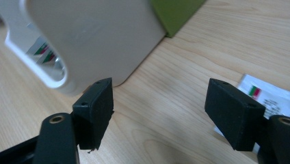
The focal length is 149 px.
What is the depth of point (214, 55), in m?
0.170
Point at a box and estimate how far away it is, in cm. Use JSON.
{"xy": [98, 37], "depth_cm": 11.5}
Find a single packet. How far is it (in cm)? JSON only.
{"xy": [270, 97], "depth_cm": 12.7}
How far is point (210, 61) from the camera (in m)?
0.167
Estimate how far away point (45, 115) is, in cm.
16.9
